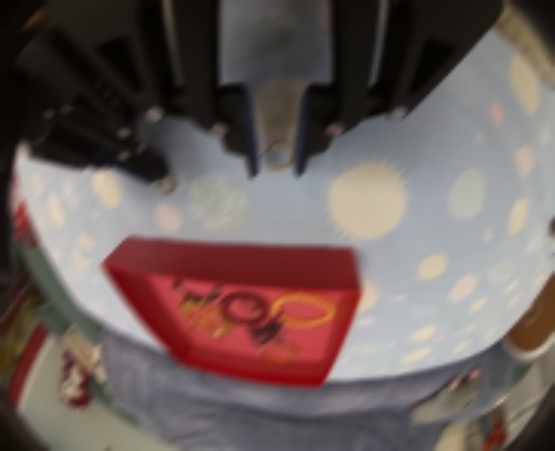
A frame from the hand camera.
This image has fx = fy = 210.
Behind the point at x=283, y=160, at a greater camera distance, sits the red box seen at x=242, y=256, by 2.5 centimeters.
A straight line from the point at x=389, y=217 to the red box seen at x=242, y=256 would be 12.0 centimeters long.
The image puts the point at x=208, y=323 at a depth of 27.0 centimeters.
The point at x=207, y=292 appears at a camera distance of 22.9 centimeters.
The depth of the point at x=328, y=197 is 15.0 centimeters.
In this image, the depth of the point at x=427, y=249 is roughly 15.9 centimeters.
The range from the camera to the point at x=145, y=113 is 6.2 centimeters.
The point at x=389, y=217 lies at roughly 15.0 centimeters from the camera.
